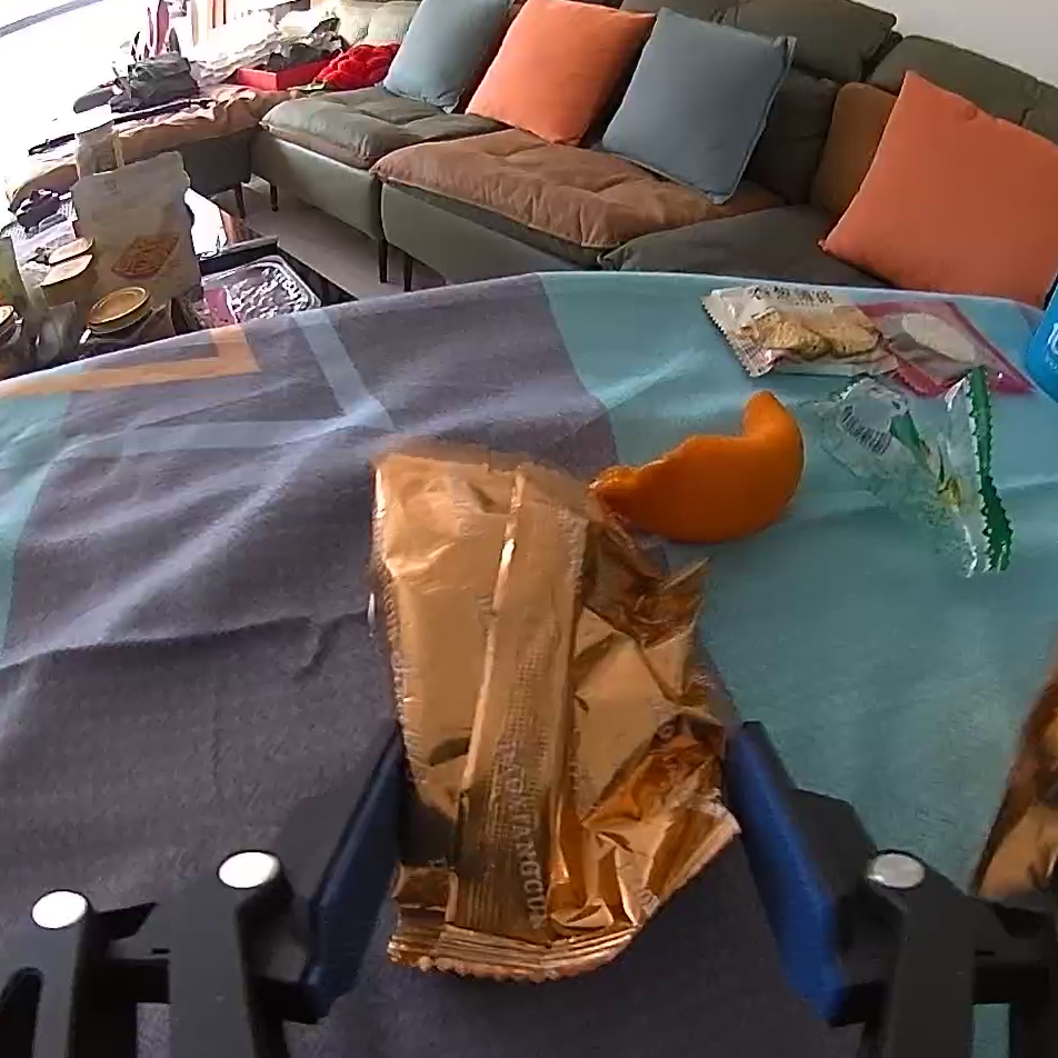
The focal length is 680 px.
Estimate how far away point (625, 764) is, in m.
0.104
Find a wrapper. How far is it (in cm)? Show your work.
Pixel: (561, 727)
Opposite edges: (400, 717), (708, 706)
Size in pixels = sqrt((708 - 400)^2 + (717 - 706)^2) = 308 px
Actual size ≈ 5.0 cm
Distance = focal length * actual size / size in pixels = 680 * 5.0 / 308 = 11.0 cm
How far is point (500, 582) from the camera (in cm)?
10.9
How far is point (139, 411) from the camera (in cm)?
17.4
